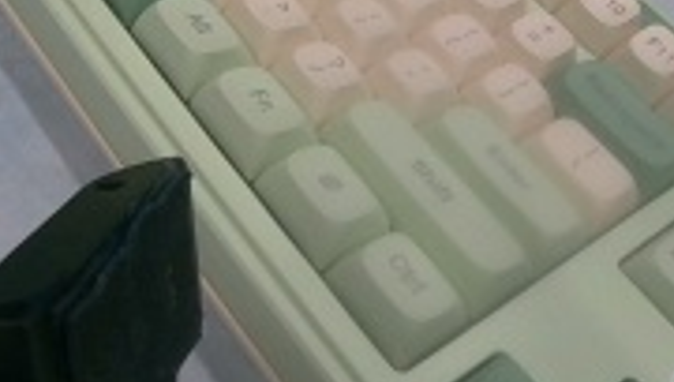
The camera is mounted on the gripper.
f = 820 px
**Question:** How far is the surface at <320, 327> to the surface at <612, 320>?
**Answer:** 6.0 centimetres

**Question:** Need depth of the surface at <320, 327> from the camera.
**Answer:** 14.5 centimetres

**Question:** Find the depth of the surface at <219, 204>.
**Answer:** 15.8 centimetres

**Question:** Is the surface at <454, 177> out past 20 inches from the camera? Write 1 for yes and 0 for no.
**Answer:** 0

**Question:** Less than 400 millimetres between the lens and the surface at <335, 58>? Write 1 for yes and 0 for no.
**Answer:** 1

